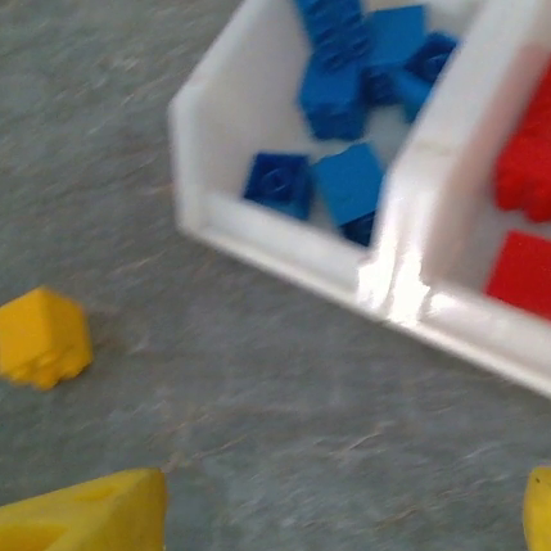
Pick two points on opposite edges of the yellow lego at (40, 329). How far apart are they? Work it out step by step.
True span ≈ 5.5 cm
Opposite edges: (38, 288), (44, 388)
Span in the image = √((44 − 38)² + (388 − 288)²) = 100 px
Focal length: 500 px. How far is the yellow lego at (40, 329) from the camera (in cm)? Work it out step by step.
Depth = focal length × true span ÷ span in the image = 500 × 5.5 ÷ 100 = 27.5 cm
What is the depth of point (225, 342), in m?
0.267
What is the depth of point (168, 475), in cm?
24.9
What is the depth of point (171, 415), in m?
0.260
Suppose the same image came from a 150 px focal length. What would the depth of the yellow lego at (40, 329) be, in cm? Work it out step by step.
Depth = focal length × true span ÷ span in the image = 150 × 5.5 ÷ 100 = 8.2 cm
